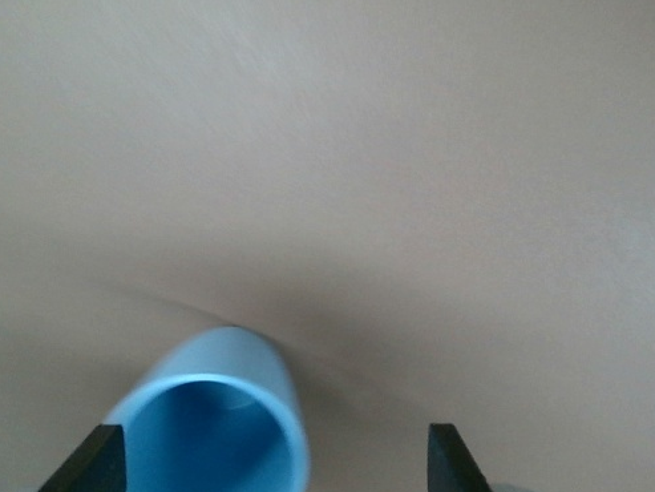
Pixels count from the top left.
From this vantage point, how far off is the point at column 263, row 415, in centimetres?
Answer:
29.5 centimetres
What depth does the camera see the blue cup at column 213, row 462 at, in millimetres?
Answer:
264 millimetres
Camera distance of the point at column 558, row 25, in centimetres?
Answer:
28.2 centimetres
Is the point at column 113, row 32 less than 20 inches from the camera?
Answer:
Yes
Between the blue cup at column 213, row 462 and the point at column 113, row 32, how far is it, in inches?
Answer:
9.0 inches
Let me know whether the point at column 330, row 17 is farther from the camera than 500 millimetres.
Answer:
No
